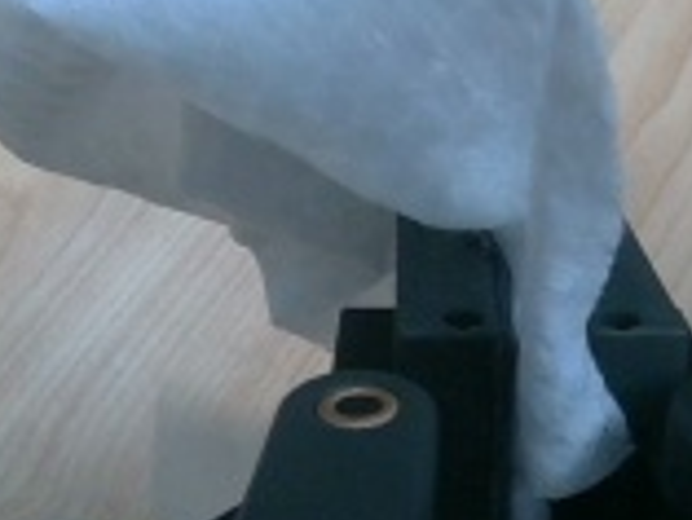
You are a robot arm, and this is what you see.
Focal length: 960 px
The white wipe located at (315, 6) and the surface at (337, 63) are 5 mm apart.
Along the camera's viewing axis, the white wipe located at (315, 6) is 84 mm out.
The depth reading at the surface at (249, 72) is 86 mm.
